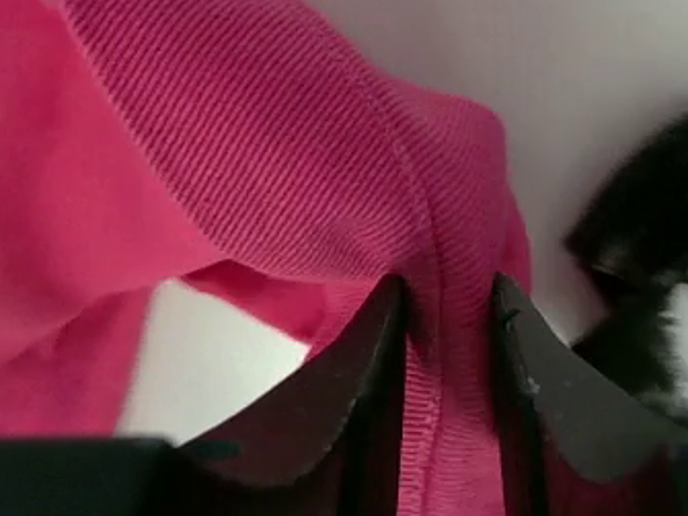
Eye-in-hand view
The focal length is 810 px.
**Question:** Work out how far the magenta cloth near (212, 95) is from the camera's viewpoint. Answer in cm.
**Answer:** 13.6

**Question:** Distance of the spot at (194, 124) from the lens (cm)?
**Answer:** 13.8

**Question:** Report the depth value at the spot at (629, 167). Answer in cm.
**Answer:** 26.6

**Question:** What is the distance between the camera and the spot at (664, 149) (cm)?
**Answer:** 25.5

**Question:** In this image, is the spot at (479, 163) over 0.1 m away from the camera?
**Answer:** Yes

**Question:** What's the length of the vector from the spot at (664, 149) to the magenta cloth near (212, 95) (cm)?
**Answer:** 17.6

